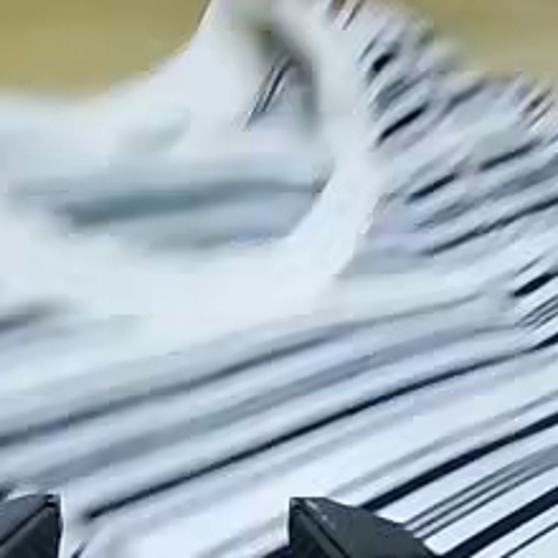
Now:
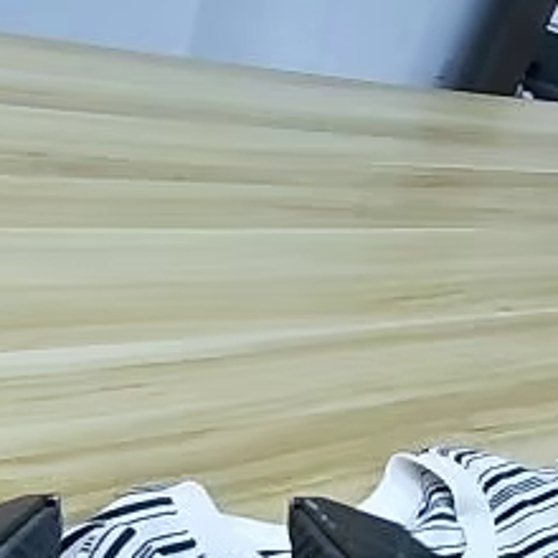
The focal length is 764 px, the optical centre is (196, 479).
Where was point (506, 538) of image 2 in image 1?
[394, 169]
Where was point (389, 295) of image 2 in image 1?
out of view
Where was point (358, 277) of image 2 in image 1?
out of view
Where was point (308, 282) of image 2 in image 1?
out of view
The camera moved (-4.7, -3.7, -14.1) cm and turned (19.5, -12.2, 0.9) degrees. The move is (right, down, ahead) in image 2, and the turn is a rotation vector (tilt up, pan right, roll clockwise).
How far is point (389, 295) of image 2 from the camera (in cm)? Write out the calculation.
Same point in image 1: out of view, so can't triangulate
Depth ~ 52.6 cm
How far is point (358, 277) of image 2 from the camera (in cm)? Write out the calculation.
Same point in image 1: out of view, so can't triangulate
Depth ~ 53.6 cm
